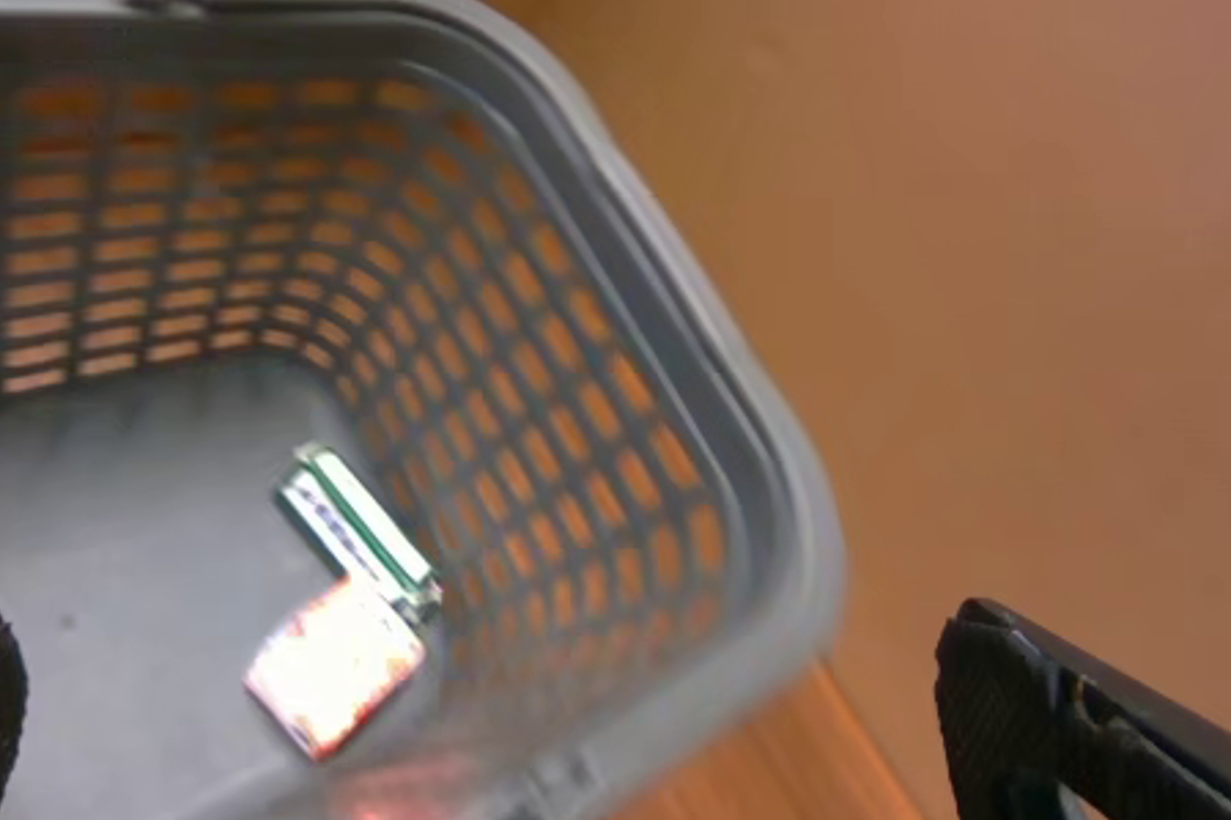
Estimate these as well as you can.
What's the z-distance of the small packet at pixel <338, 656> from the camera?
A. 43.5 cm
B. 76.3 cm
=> A. 43.5 cm
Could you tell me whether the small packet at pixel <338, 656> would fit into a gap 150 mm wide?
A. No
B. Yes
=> B. Yes
